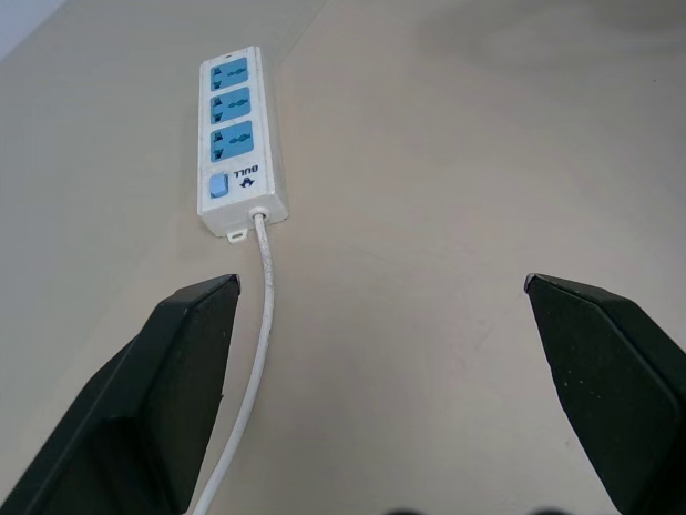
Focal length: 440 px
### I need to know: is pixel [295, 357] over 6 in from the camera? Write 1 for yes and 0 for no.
1

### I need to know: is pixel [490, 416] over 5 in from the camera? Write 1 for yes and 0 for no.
1

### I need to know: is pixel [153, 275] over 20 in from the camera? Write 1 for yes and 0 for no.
0

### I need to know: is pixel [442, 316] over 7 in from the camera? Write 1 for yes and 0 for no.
1

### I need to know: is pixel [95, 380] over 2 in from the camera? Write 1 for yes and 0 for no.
1

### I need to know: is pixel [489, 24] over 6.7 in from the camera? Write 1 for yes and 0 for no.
1

